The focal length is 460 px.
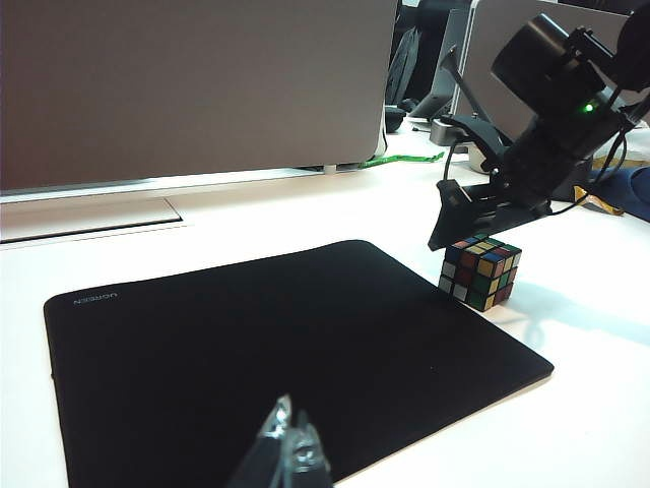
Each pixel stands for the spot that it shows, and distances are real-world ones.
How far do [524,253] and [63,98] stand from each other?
0.63m

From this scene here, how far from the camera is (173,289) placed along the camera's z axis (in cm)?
45.0

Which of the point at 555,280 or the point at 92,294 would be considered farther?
the point at 555,280

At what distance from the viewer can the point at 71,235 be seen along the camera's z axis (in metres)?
0.55

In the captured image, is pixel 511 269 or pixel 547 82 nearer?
pixel 547 82

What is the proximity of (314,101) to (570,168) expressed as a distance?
47.3 cm

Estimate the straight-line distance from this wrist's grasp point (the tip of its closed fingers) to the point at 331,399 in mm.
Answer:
251

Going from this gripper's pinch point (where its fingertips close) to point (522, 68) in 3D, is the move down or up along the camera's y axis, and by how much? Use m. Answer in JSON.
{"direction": "up", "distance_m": 0.186}

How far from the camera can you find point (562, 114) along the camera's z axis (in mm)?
384

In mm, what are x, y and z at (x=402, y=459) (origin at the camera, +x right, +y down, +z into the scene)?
(44, 137, 297)

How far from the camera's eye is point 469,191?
43.2cm

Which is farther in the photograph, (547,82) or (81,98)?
(81,98)

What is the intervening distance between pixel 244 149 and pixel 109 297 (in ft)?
1.25

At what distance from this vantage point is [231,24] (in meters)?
0.66

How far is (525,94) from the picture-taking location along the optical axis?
1.298ft

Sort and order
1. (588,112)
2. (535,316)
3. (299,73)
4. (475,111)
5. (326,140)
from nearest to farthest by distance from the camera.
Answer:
(588,112), (535,316), (299,73), (326,140), (475,111)

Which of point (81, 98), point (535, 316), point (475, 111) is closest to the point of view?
point (535, 316)

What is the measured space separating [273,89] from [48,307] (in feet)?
1.54

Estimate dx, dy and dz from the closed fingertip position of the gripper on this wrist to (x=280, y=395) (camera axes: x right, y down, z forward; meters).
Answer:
(-0.029, 0.071, 0.237)

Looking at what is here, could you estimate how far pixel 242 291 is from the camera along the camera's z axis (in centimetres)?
45.7

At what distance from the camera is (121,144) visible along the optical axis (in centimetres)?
64.8

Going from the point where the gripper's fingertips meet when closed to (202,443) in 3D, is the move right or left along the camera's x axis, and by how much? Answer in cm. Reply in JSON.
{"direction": "left", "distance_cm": 7.3}

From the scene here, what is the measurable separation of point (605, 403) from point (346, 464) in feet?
0.72

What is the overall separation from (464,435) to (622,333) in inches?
9.43

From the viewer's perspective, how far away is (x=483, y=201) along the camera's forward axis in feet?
1.42

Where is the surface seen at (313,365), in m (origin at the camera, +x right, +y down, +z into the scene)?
(-0.016, 0.096, 0.366)

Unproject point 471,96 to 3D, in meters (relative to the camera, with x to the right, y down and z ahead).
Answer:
(0.269, -0.290, 0.902)
